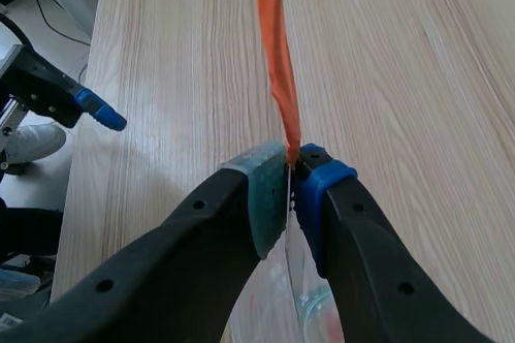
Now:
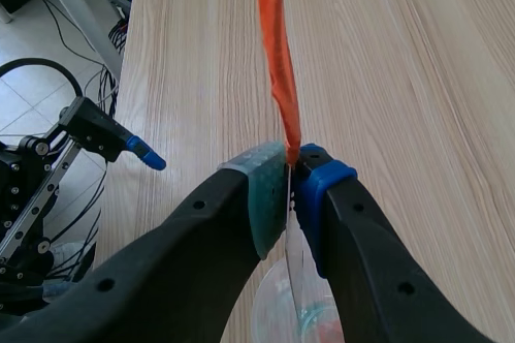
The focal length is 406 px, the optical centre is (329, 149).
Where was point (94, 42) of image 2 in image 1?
[80, 21]
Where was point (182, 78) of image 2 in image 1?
[160, 37]
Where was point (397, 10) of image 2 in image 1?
out of view
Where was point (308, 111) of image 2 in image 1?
[304, 66]
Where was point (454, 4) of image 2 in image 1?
out of view
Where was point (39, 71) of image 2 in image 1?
hidden
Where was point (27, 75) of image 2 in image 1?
hidden
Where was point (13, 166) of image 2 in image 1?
out of view
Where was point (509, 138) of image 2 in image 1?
out of view
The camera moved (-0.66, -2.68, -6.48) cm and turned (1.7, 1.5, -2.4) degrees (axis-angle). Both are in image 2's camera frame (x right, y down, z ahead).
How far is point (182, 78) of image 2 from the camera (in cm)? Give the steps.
In image 1: (160, 37)
Lens distortion: small
With the camera's turn undone = (160, 37) rotated by (-1.7, -1.5, 2.4) degrees = (153, 41)
Shift in y = 41 - 78 = -37 px
Pixels from centre = 41 - 149 = -108 px
Depth = (focal length × move down - pixels from centre × move ahead) / shift = (406 × (-2.68) - (-108) × (-6.48)) / (-37) = (-1088.08 - 699.84) / (-37) = -1787.92 / (-37) = 48.3 cm
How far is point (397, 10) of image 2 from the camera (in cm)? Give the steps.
In image 1: out of view, so can't triangulate
Depth ≈ 54.2 cm
